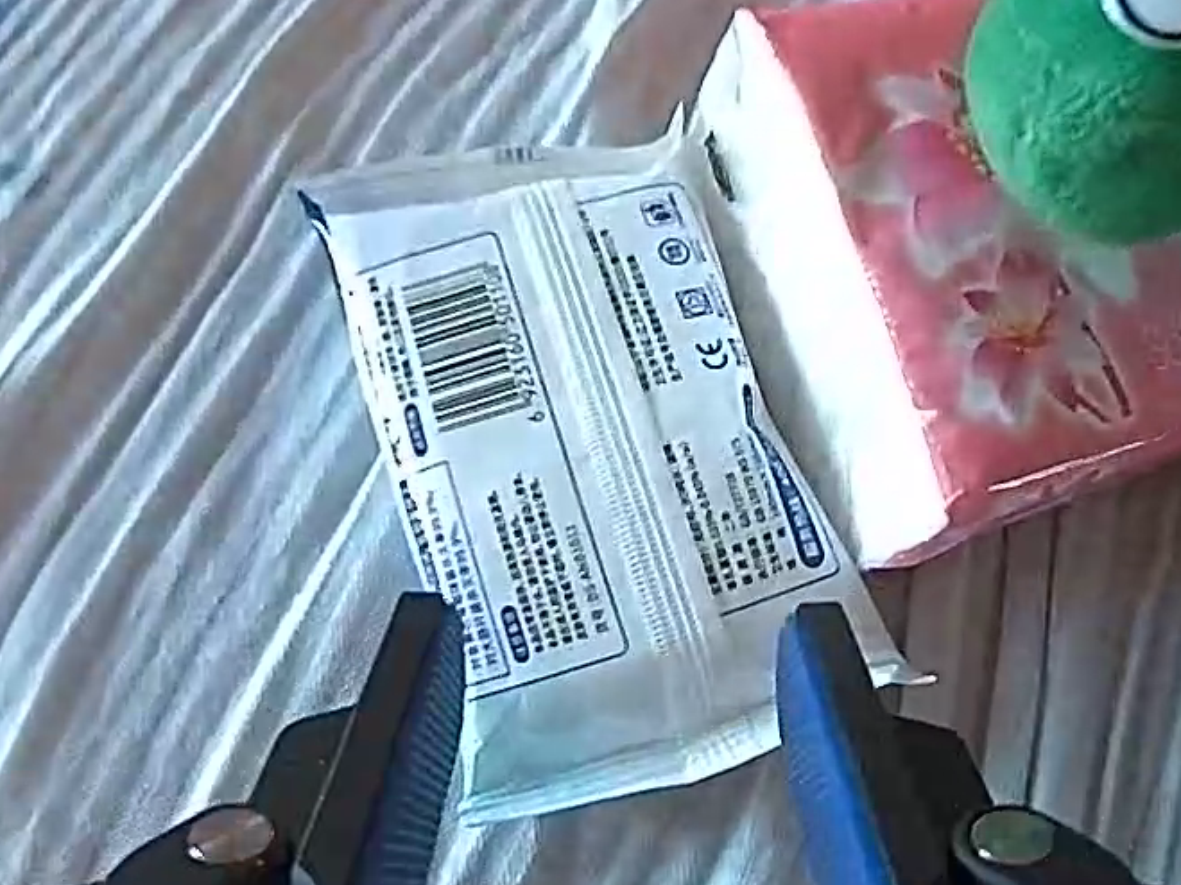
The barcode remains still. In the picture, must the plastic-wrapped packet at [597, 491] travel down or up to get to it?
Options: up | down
up
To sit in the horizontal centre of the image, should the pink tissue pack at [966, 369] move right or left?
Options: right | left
left
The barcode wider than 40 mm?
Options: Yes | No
No
